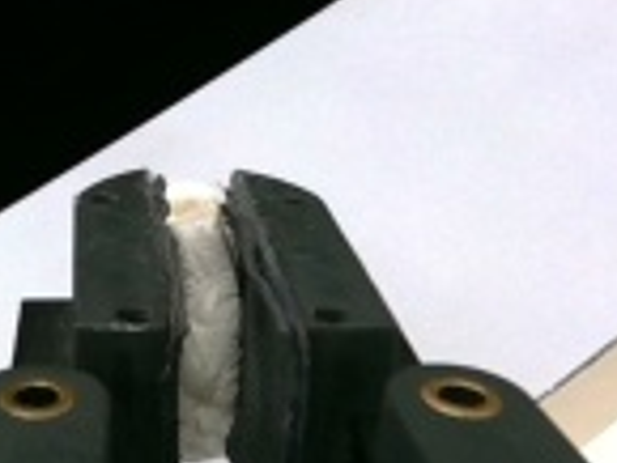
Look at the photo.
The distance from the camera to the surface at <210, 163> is 475 millimetres.
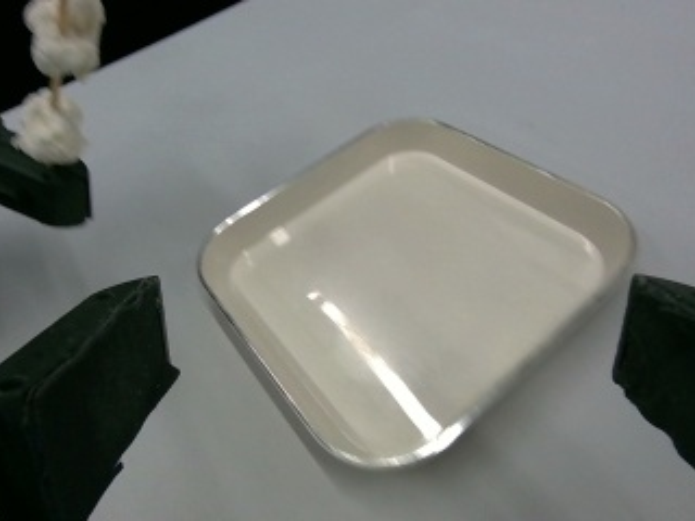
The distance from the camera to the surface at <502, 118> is 278 millimetres.
